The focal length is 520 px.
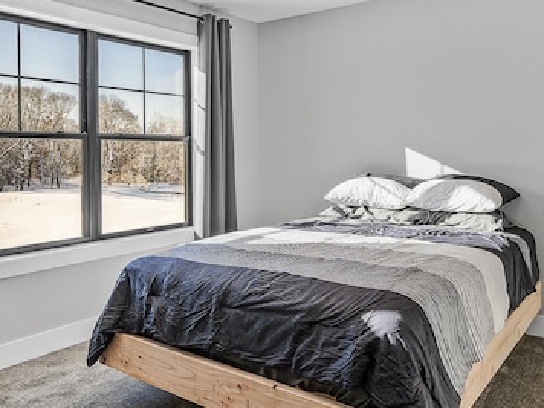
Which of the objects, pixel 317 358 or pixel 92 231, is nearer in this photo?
pixel 317 358

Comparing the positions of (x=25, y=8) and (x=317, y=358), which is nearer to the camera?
(x=317, y=358)

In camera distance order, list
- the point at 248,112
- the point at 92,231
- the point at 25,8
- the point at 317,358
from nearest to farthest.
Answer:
the point at 317,358 → the point at 25,8 → the point at 92,231 → the point at 248,112

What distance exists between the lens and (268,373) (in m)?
2.06

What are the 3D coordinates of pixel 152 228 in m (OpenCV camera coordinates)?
(-0.89, 0.17, 4.01)

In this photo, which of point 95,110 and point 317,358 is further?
point 95,110

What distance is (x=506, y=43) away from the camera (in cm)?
325

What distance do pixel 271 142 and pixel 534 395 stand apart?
2902 millimetres

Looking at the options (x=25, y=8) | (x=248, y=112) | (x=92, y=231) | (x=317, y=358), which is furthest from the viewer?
(x=248, y=112)

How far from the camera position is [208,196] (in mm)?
4146

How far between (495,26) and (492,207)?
1247 mm

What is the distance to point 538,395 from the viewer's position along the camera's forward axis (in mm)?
2516

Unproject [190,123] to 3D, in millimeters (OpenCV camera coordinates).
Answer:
(-656, -664, 4236)

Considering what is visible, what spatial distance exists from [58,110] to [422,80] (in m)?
2.49

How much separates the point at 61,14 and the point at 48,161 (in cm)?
92

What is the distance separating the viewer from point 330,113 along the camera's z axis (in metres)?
4.22

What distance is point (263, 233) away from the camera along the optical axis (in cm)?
313

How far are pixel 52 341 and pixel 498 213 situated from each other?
2825mm

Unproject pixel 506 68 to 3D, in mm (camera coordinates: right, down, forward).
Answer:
(1547, -896, 3262)

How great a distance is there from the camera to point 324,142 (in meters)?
4.29

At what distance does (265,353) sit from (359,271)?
0.51m

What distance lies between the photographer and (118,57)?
12.3ft

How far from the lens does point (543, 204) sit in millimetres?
3209
